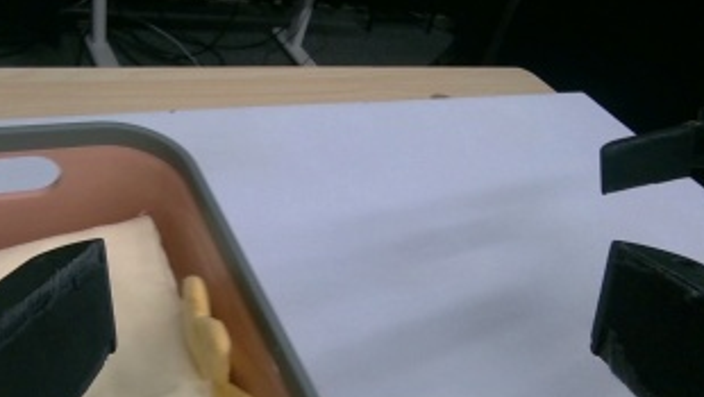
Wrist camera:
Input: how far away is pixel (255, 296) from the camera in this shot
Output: It's roughly 19 cm from the lens.
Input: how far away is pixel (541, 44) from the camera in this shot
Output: It's roughly 157 cm from the lens.
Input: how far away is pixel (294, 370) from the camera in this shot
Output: It's roughly 17 cm from the lens.
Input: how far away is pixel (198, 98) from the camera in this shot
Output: It's roughly 45 cm from the lens.
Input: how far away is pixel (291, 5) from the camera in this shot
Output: It's roughly 227 cm from the lens.
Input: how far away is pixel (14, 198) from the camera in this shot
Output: It's roughly 22 cm from the lens.
